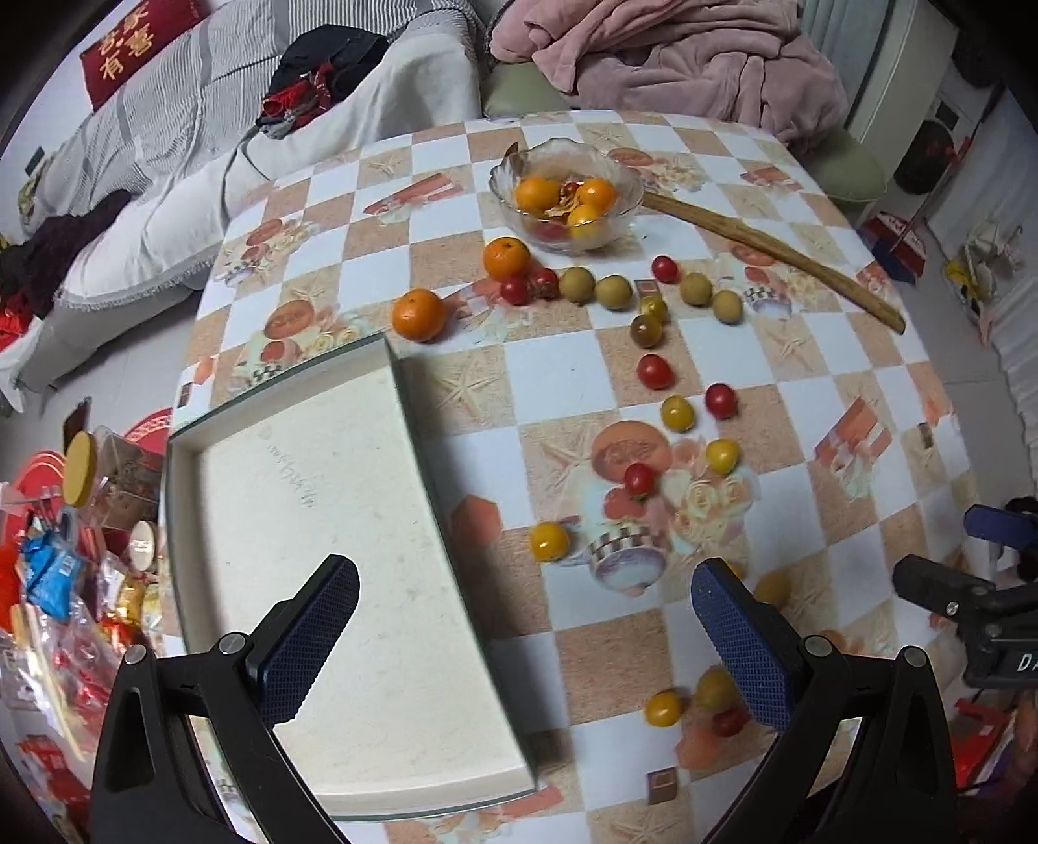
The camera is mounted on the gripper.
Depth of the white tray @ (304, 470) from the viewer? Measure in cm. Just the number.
24.5
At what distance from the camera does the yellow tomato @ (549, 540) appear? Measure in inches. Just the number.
8.4
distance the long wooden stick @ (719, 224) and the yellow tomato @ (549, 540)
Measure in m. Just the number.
0.322
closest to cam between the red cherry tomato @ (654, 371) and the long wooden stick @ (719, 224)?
red cherry tomato
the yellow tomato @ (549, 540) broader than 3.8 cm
no
